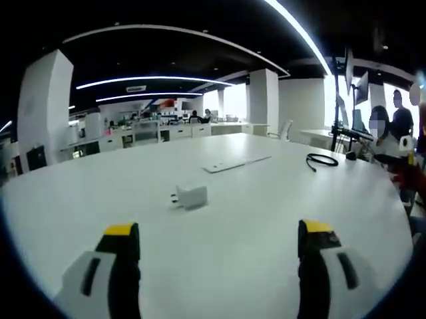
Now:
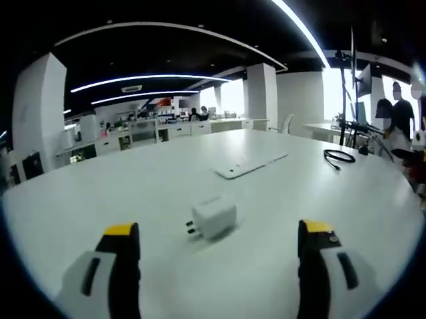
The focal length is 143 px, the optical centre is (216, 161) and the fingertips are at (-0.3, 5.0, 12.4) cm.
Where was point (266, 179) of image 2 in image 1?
[248, 177]
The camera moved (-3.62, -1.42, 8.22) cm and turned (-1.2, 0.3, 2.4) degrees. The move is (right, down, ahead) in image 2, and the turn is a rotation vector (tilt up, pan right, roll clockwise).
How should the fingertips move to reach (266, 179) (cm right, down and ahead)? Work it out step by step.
In image 1: (248, 177)
Lens distortion: too large to triangulate
Depth by eye ≈ 30.0 cm
Right of the camera ≈ 11.1 cm
Down from the camera ≈ 3.9 cm
Offset = (right, down, depth) - fingertips = (11.1, 3.9, 30.0) - (-0.3, 5.0, 12.4) = (11.4, -1.1, 17.6) cm
Would the fingertips close on that exact spot? no
